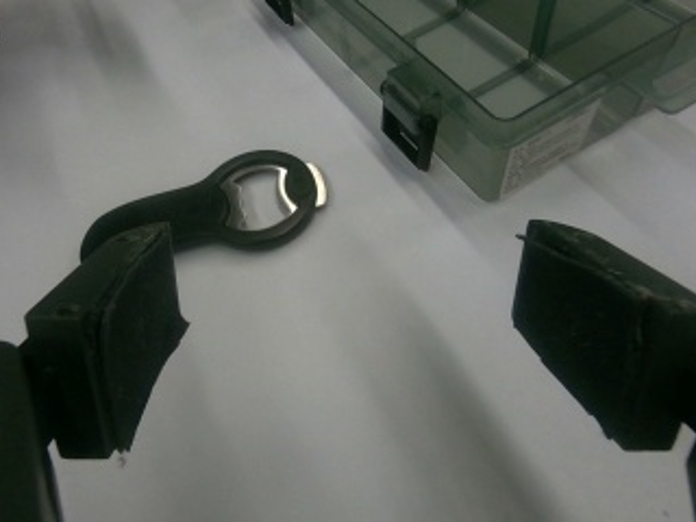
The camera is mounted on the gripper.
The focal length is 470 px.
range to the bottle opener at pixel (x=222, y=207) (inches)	6.9
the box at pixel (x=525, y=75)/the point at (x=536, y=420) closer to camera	point at (x=536, y=420)
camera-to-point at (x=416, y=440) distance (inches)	5.4
